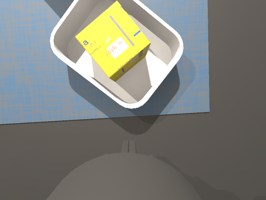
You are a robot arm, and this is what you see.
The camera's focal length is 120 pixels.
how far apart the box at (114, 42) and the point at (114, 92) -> A string stretched from the box at (114, 42) to the point at (114, 92) would measure 8.4 centimeters.
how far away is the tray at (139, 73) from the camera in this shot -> Looking through the camera, the tray at (139, 73) is about 20.9 centimeters away.
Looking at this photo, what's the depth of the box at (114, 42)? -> The box at (114, 42) lies at roughly 15.0 centimeters from the camera.
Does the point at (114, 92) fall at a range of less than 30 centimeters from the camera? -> yep
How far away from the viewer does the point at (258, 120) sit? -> In this image, the depth of the point at (258, 120) is roughly 22.1 centimeters.
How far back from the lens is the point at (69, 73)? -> In this image, the depth of the point at (69, 73) is roughly 21.0 centimeters.
